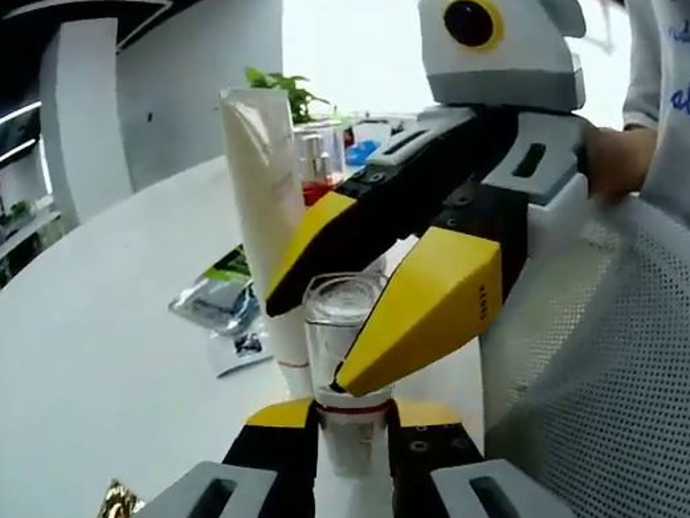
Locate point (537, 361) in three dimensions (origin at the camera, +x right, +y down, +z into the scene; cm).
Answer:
(15.6, 7.9, 17.7)

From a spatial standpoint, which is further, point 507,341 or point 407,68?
point 407,68

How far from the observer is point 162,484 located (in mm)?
108

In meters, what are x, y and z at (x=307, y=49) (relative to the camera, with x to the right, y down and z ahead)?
(-0.293, -1.702, 1.792)

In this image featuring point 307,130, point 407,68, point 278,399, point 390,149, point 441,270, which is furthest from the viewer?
point 407,68

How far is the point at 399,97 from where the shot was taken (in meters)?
1.89

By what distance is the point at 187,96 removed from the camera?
203.8cm

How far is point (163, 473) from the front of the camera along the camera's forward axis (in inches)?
4.54

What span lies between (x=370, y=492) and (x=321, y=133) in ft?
0.69

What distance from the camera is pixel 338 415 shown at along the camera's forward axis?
0.09 meters

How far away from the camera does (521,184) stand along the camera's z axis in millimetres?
67

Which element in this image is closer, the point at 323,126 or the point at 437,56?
the point at 437,56

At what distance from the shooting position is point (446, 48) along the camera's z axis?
0.10 metres

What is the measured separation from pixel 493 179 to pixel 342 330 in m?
0.06

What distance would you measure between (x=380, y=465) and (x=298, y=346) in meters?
0.09

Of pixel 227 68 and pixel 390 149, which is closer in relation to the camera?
pixel 390 149

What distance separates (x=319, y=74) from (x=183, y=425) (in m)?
2.37

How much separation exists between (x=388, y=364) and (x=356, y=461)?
0.214 feet

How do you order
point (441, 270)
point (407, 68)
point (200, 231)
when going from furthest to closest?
point (407, 68) → point (200, 231) → point (441, 270)

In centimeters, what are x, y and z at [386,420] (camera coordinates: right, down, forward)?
(1.6, 6.1, 9.3)

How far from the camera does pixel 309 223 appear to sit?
0.10 m

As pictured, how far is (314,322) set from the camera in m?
0.08

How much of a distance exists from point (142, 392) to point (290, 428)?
0.19 metres
